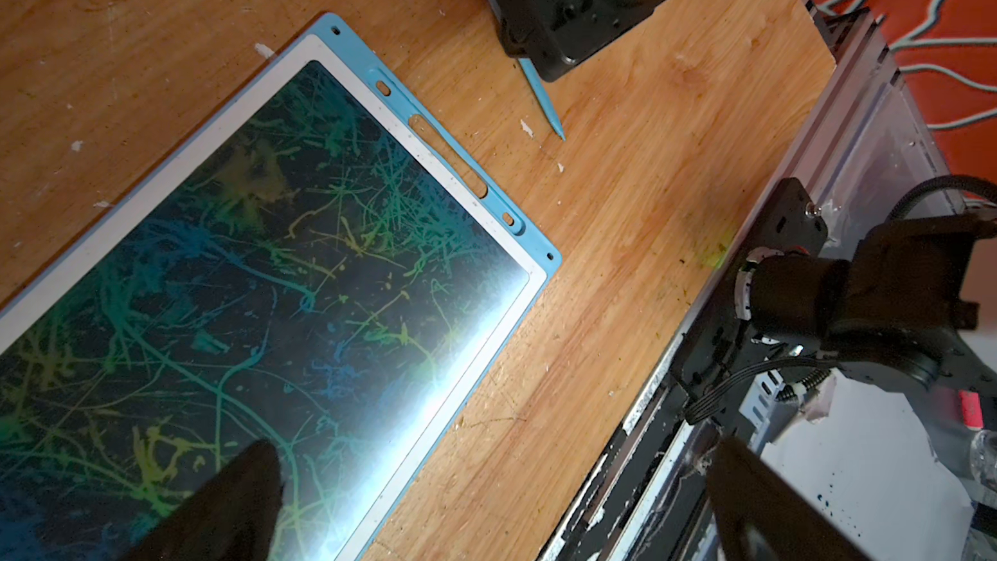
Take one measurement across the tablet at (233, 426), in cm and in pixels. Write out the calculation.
Real size ≈ 19.2 cm
Edge pixels: (68, 250), (356, 558)
Size in pixels = √((356 - 68)² + (558 - 250)²) = 422 px
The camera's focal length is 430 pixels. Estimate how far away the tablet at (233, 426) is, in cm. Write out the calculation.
Depth = focal length × real size / size in pixels = 430 × 19.2 / 422 = 19.6 cm
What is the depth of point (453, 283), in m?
0.25
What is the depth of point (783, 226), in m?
0.37
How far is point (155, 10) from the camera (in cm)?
19.8
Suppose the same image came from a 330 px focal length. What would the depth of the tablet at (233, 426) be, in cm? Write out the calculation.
Depth = focal length × real size / size in pixels = 330 × 19.2 / 422 = 15.0 cm
